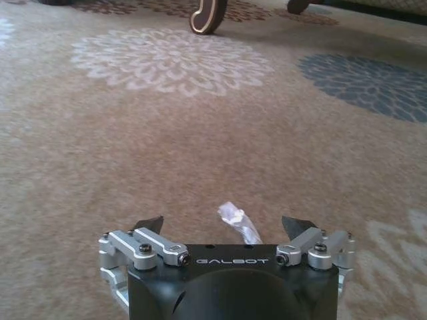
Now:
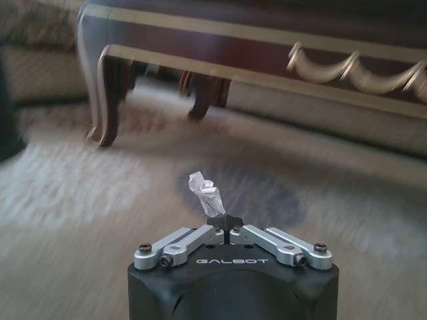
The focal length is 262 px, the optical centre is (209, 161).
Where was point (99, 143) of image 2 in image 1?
[205, 27]
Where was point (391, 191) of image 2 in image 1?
out of view
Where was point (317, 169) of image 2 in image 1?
out of view
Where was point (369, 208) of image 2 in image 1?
out of view
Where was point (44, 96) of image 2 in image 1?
out of view
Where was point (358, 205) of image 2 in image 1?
out of view
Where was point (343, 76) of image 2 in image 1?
out of view
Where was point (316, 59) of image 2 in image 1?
out of view
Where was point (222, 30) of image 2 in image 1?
out of view
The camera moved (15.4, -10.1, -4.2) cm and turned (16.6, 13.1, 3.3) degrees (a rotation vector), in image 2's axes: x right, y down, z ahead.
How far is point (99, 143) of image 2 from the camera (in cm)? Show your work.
Same point in image 1: (205, 27)
Lens distortion: small
Corrected for the turn = (205, 27) rotated by (-16.6, -13.1, -3.3) degrees = (142, 112)
Disparity in x = 142 - 99 = 43 px
Pixels from centre = 142 - 209 = -67 px
Depth = (focal length * move right - pixels from centre * move ahead) / disparity = (262 * 15.4 - (-67) * (-4.2)) / 43 = (4034.8 - 281.4) / 43 = 3753.4 / 43 = 87.3 cm
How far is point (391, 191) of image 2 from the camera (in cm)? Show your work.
Same point in image 1: out of view, so can't triangulate
Estimated depth ~ 97.9 cm
